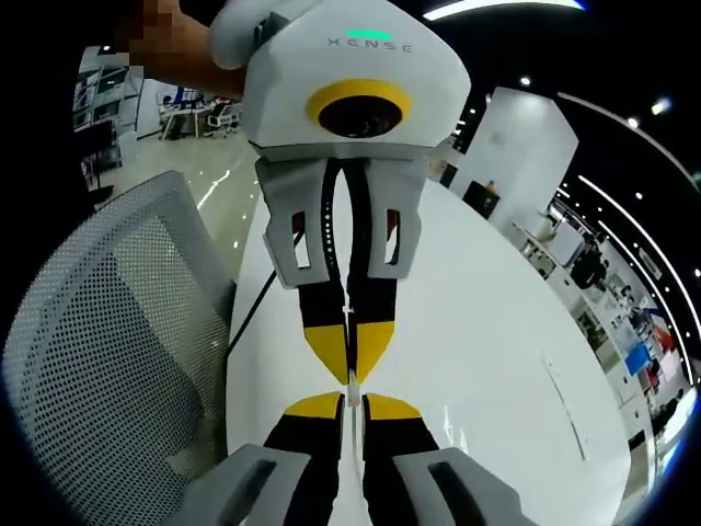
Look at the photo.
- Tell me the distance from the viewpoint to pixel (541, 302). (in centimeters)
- It's roughly 61.2 cm from the lens.
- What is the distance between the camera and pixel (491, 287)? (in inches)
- 20.6 in.
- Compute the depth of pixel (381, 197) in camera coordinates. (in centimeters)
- 11.4 cm or so.
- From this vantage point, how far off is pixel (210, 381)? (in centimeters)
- 17.9 cm or so.
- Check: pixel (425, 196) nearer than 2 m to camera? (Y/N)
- Y
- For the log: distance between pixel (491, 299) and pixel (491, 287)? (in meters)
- Straight line: 0.065 m.
